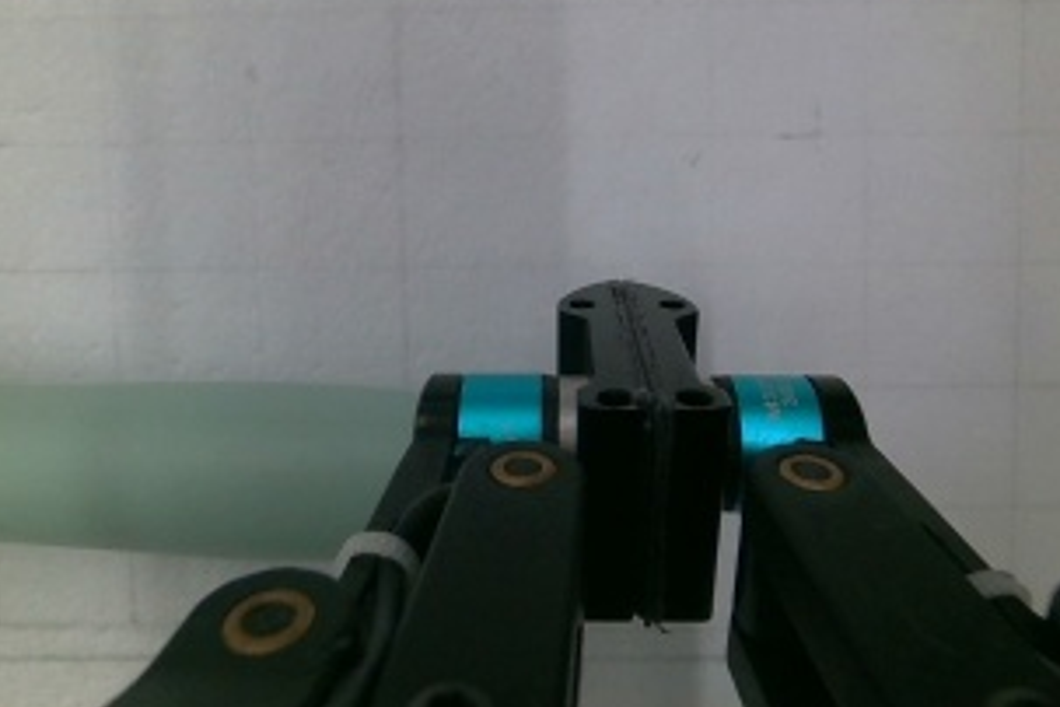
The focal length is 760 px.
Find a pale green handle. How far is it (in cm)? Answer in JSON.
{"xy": [222, 470], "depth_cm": 10.2}
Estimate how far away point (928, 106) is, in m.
0.12
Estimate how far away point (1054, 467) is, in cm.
12.0
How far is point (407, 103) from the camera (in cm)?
11.8
